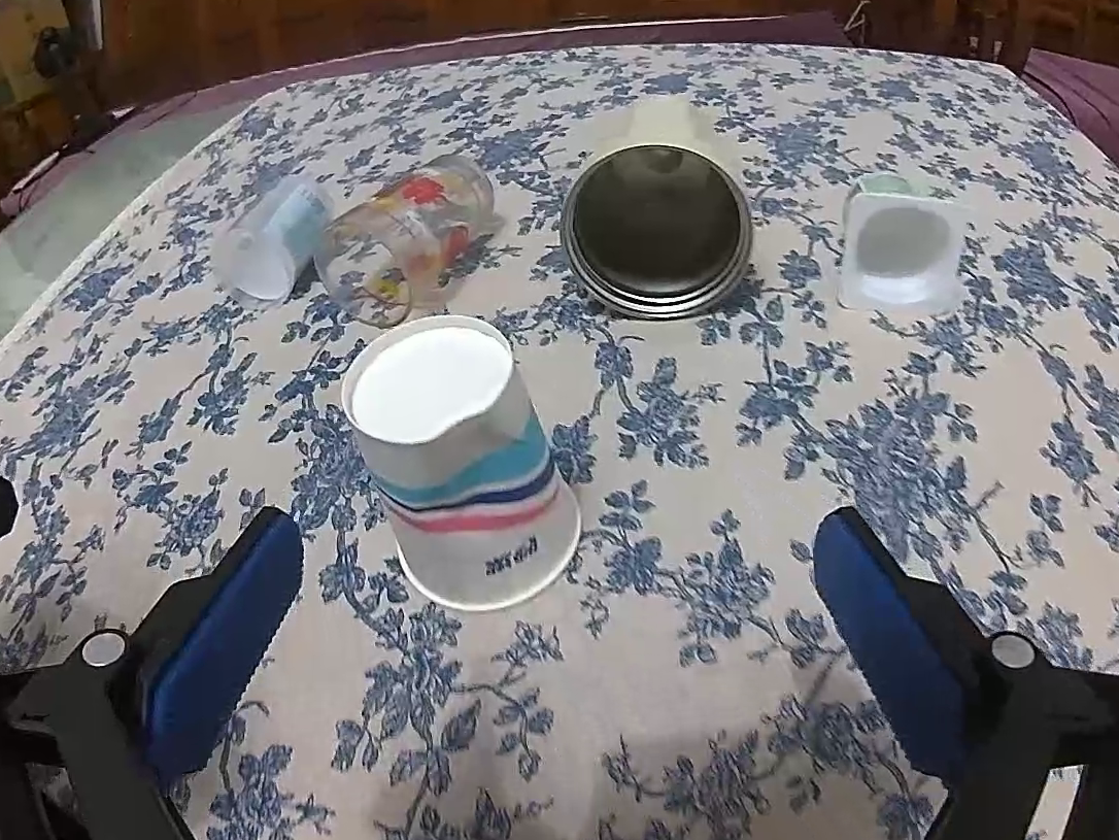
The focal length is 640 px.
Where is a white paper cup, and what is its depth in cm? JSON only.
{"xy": [449, 437], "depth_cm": 16.5}
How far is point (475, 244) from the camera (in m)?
0.391
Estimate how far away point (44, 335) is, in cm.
39.8
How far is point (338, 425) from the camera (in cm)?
28.8
